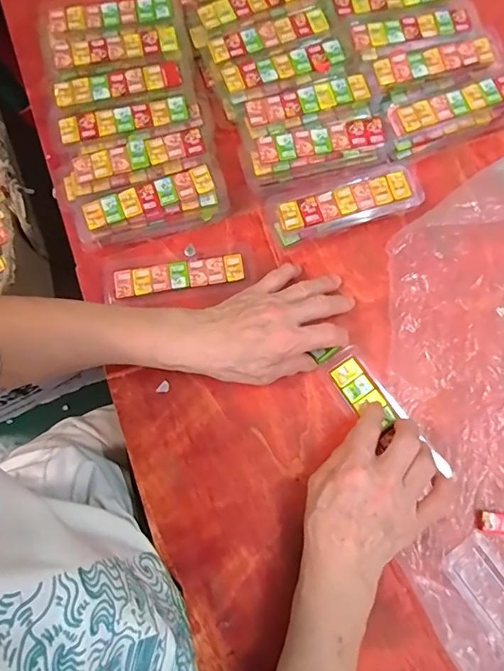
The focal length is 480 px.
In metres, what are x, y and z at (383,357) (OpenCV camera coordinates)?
(0.120, 0.020, 0.433)

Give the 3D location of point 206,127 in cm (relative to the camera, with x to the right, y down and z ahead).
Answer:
(-4.3, -20.0, 45.7)

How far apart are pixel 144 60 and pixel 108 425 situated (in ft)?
1.24

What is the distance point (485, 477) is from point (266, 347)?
0.742ft

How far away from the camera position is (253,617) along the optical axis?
393mm

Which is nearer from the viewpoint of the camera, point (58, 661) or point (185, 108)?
point (58, 661)

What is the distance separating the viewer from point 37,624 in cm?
22.5

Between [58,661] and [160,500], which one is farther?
[160,500]

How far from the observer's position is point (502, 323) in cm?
44.2

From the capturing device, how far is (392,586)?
39.7cm

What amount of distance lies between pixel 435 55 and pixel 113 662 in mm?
561

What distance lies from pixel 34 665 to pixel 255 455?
0.23 meters

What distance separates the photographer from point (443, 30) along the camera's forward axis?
473 mm

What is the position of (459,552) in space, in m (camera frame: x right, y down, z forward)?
(0.173, 0.181, 0.396)

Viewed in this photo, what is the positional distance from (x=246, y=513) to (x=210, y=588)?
66 millimetres

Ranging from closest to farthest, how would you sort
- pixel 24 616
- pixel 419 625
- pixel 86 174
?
pixel 24 616 → pixel 419 625 → pixel 86 174

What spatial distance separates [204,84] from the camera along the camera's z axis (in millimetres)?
485

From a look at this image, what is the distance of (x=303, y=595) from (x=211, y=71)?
485 millimetres

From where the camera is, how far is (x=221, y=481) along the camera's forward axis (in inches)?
16.31

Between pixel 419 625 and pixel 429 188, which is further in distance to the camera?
pixel 429 188

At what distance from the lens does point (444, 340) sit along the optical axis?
1.443 ft

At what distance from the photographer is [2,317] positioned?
1.200ft

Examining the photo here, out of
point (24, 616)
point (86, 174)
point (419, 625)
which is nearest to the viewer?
point (24, 616)
